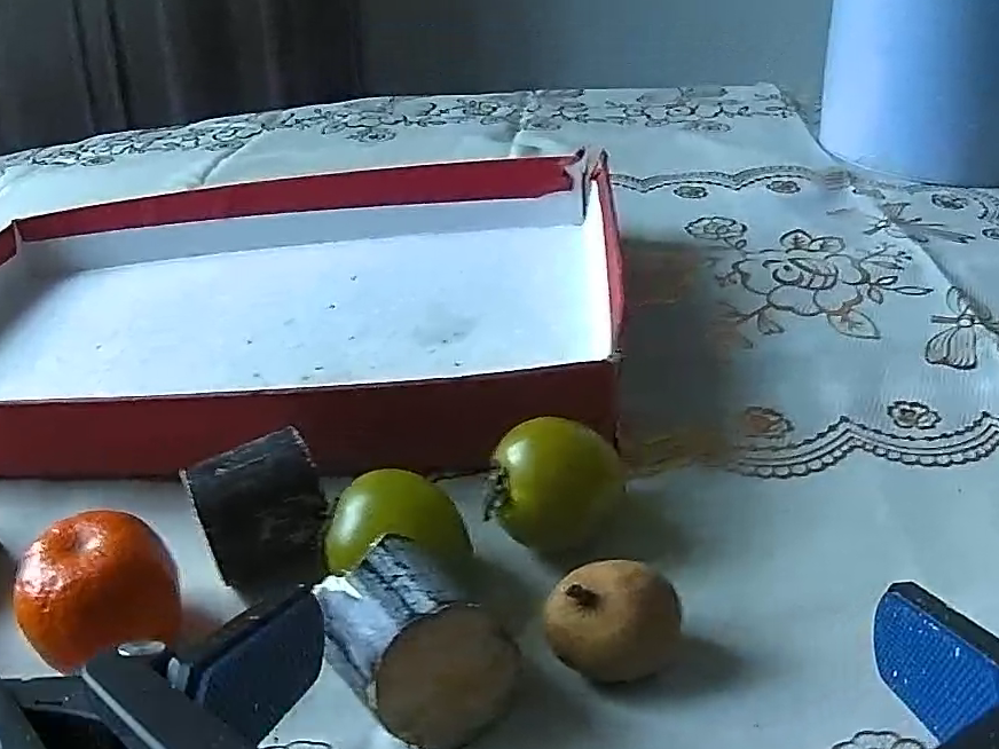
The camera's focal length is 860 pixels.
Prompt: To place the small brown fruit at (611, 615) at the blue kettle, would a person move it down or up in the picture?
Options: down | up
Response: up

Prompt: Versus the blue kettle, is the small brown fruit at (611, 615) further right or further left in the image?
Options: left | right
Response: left

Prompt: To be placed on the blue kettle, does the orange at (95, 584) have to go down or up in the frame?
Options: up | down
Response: up

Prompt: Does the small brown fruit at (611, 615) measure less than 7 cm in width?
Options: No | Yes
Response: Yes

